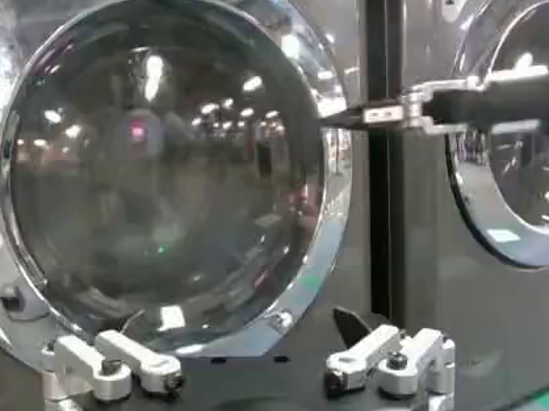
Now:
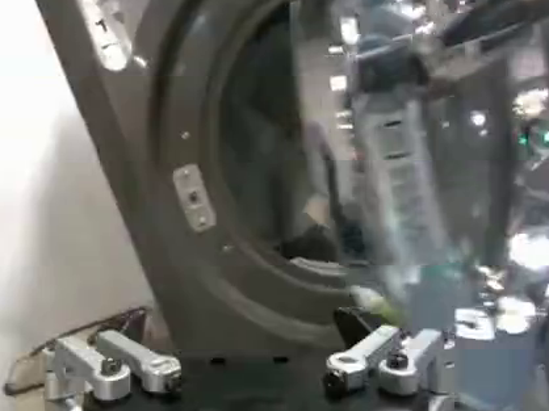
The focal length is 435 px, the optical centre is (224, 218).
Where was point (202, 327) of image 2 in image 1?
out of view
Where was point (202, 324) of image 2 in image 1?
out of view
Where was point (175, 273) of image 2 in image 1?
out of view
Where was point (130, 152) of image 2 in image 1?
out of view
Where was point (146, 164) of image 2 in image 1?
out of view
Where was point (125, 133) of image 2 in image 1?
out of view
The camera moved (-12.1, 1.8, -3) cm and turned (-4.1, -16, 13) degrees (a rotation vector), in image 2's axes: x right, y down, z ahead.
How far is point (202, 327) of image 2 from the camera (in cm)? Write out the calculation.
Match in image 1: out of view, so can't triangulate
Depth by eye ~ 59.8 cm
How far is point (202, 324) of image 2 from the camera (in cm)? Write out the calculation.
Match in image 1: out of view, so can't triangulate
Depth by eye ~ 59.7 cm
